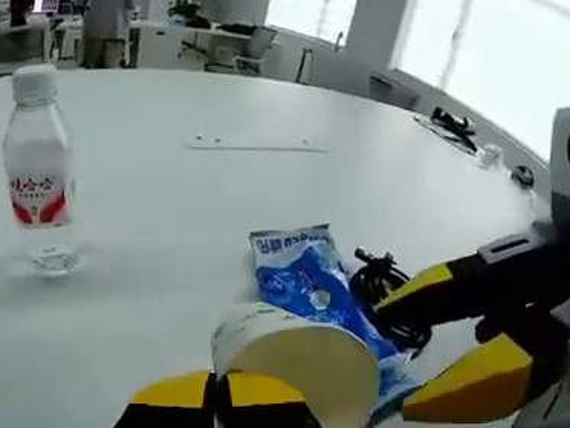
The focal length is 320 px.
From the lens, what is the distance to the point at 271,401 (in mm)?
86

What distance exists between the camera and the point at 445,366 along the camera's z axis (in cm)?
28.6

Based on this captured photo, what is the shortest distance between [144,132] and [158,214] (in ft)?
0.774

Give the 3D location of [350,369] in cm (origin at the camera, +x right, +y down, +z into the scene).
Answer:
(2.8, 5.9, 11.5)

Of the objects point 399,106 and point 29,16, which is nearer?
point 29,16

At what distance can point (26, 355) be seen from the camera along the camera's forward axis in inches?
6.38

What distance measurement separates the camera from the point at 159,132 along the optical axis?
51.8cm

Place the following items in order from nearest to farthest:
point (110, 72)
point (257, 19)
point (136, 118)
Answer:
point (136, 118)
point (110, 72)
point (257, 19)

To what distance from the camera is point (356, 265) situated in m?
0.379

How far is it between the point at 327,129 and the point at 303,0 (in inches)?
150.67

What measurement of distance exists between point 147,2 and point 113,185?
589.2cm

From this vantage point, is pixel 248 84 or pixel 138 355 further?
pixel 248 84

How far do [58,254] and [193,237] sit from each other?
0.143m

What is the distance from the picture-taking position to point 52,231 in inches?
7.75

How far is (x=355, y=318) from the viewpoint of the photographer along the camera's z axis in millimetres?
257

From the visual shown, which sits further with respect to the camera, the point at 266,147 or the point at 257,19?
the point at 257,19

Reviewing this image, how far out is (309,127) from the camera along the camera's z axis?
0.761 meters

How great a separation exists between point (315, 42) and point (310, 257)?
3877mm

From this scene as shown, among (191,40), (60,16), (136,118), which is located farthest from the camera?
(191,40)

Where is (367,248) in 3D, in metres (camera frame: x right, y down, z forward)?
(0.109, 0.043, 0.413)

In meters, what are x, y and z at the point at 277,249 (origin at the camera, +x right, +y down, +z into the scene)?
(-0.008, 0.036, 0.329)

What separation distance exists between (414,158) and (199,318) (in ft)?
2.615

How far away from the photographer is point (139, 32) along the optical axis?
2.472 metres
